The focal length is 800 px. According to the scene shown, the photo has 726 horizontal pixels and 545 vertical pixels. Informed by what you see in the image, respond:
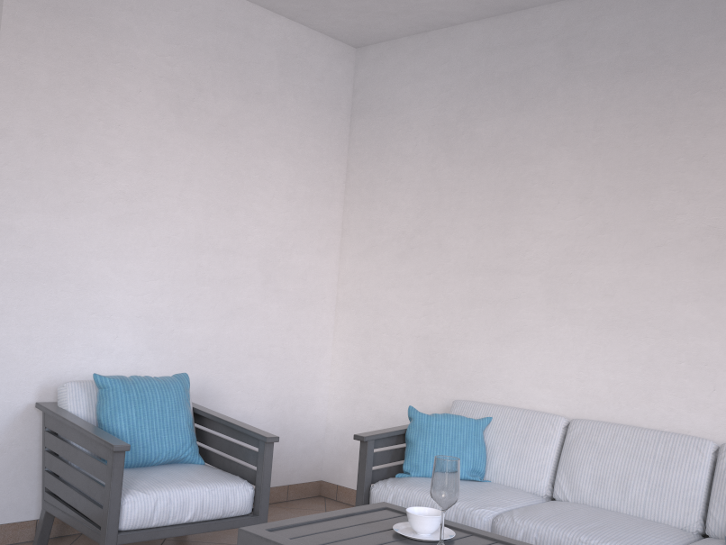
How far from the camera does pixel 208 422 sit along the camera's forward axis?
12.9 feet

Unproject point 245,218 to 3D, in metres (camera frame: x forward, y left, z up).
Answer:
(4.56, 0.67, 0.31)

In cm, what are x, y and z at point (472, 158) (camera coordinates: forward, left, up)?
(454, -62, 65)

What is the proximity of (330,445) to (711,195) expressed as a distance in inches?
106

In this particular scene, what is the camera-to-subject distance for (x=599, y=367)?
12.9ft

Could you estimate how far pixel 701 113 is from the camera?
147 inches

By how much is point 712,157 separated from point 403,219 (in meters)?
1.79

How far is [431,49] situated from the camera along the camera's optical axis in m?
4.80

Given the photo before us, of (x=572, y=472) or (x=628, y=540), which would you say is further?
(x=572, y=472)

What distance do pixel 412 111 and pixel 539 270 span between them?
1333 mm

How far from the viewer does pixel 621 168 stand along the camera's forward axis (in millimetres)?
3952

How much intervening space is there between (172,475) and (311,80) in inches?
102

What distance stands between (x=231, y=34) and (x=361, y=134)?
1.09 metres

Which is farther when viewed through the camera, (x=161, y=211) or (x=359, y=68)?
(x=359, y=68)

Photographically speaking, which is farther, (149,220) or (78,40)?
(149,220)

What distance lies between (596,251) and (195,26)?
95.0 inches

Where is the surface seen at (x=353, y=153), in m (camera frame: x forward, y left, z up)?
(5.15, 0.06, 0.77)

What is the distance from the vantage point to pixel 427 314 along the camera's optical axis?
15.2 ft

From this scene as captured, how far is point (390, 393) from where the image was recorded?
4771 mm

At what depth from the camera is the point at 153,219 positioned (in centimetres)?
410

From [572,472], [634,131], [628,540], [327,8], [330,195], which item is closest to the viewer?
[628,540]

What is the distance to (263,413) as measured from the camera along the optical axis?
4.70m

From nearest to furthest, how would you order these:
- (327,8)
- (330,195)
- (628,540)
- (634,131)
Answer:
1. (628,540)
2. (634,131)
3. (327,8)
4. (330,195)
